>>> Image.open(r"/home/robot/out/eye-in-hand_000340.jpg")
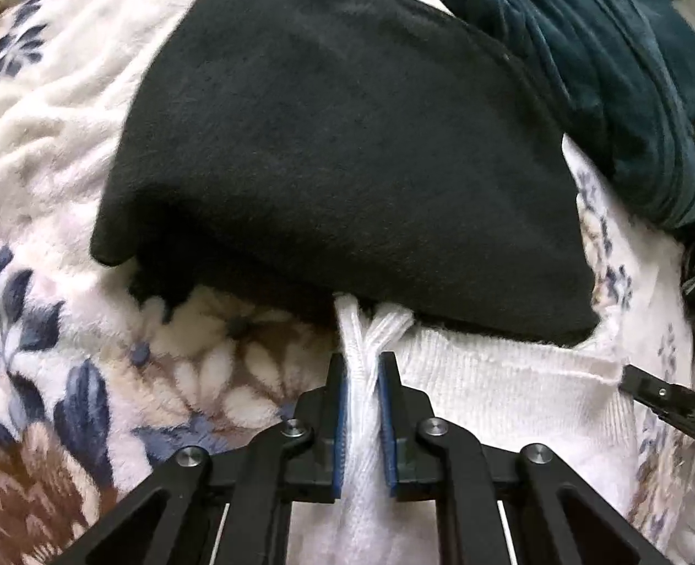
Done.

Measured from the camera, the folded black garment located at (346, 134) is 11.5cm away.
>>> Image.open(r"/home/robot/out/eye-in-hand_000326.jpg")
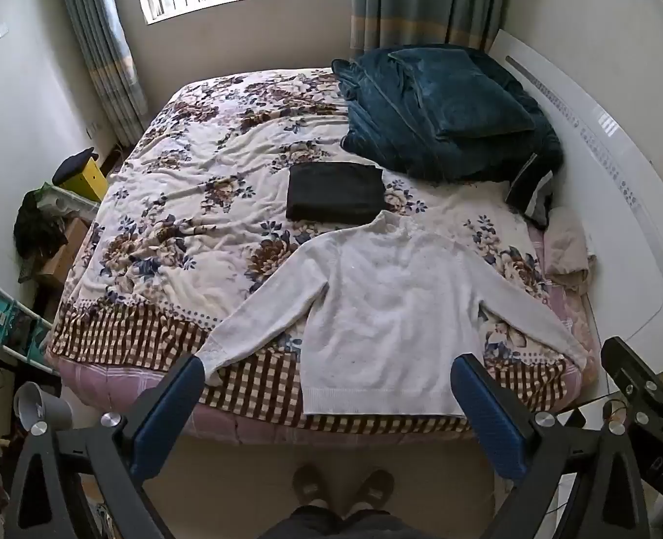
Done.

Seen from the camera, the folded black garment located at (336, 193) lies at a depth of 85.8cm.
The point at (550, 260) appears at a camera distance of 77.4cm.
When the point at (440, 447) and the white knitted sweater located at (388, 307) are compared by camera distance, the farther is the point at (440, 447).
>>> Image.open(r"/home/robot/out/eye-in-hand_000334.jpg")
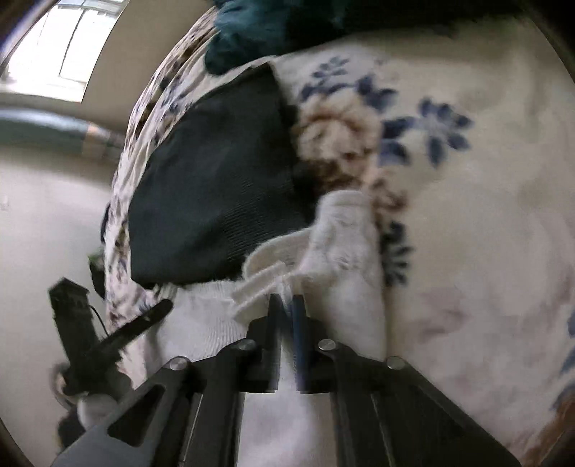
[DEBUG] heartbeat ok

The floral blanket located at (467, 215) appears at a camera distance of 11.2cm.
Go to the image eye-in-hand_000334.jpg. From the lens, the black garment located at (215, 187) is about 23.1cm away.
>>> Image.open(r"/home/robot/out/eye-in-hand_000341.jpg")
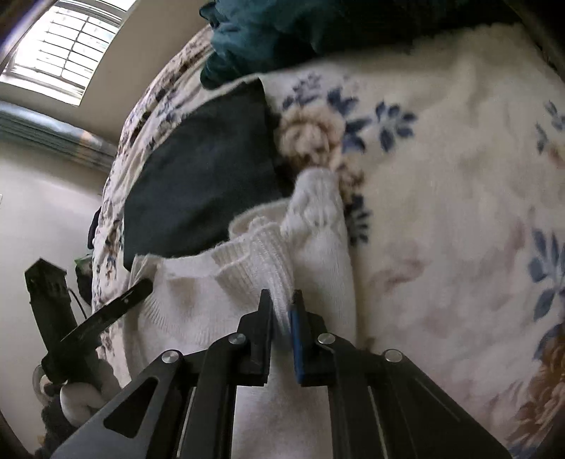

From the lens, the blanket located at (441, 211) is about 14.0cm away.
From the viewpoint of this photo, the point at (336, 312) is 13.9cm away.
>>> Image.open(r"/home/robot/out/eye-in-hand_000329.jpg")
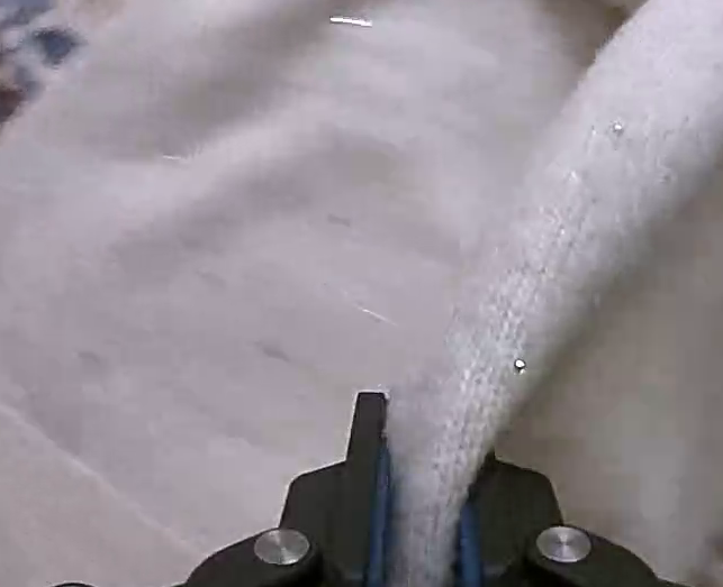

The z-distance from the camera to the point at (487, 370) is 10.4cm.
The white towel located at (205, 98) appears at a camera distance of 22.8cm.
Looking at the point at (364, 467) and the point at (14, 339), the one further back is the point at (14, 339).
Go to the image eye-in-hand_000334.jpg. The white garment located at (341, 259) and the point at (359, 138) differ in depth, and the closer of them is the white garment located at (341, 259).
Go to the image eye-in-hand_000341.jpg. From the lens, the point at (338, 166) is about 20.1cm away.
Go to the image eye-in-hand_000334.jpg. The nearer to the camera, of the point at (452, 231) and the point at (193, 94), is the point at (452, 231).
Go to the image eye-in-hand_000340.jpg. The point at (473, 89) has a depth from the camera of 16.0cm.
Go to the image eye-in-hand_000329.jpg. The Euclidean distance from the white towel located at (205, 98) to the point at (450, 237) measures 9.8cm.
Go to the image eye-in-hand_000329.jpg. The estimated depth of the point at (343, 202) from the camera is 22.8cm.
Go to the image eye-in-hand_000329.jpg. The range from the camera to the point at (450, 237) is 23.2cm.
